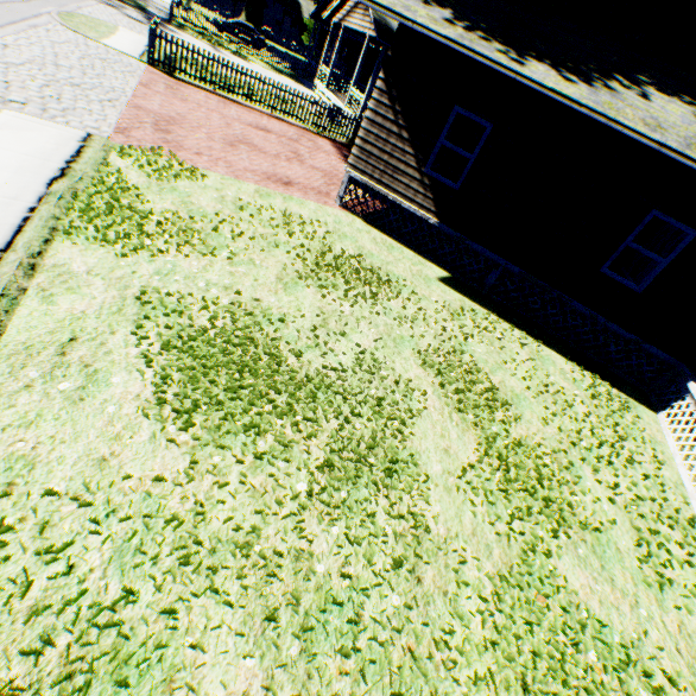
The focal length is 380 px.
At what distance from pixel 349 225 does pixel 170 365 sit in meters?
7.38

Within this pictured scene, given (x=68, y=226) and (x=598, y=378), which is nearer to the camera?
(x=68, y=226)

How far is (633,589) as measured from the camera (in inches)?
183

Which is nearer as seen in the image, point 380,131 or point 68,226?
point 68,226

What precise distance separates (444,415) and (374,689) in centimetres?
355

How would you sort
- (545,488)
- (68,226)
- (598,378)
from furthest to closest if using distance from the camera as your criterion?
1. (598,378)
2. (68,226)
3. (545,488)

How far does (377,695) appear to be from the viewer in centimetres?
293

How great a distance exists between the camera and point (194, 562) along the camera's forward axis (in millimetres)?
3120

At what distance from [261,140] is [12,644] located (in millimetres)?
14440

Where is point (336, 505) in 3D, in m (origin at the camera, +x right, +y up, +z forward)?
(-0.11, -1.63, 3.95)

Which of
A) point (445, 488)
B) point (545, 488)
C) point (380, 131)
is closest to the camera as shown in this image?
point (445, 488)

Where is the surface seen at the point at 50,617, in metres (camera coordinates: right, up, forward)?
(-1.99, -1.80, 2.60)

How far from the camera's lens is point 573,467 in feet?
19.9

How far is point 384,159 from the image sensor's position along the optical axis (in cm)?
1022

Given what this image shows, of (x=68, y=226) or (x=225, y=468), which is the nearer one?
(x=225, y=468)

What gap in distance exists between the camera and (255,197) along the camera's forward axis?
9413 mm

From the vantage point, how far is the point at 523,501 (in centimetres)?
507

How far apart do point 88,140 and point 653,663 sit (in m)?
12.3

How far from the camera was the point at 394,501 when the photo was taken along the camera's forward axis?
4.24 m

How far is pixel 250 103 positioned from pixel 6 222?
1545 centimetres

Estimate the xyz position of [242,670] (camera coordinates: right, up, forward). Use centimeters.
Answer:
(-75, -231, 275)

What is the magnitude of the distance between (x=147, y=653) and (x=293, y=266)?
6164 mm

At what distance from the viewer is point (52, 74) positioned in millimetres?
10228
